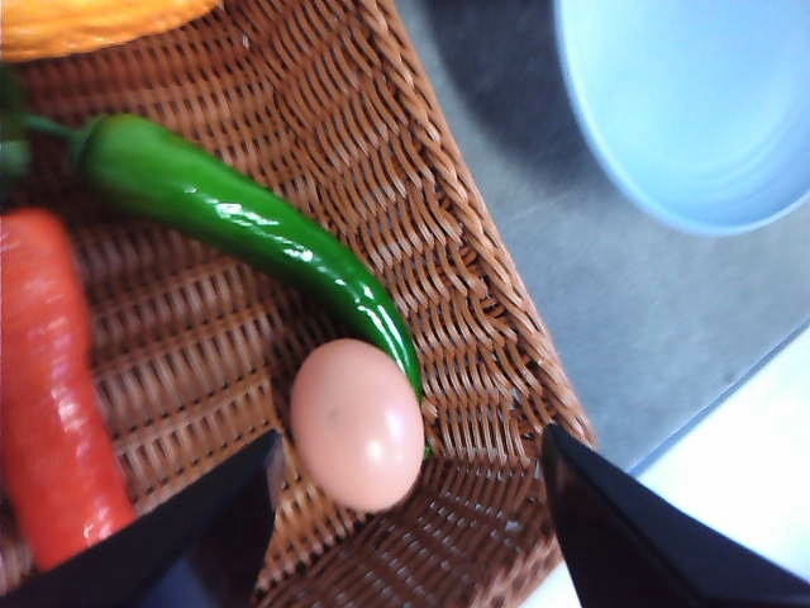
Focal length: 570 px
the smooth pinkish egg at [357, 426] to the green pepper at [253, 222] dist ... 8 cm
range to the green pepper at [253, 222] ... 19 cm
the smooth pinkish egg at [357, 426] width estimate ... 4 cm
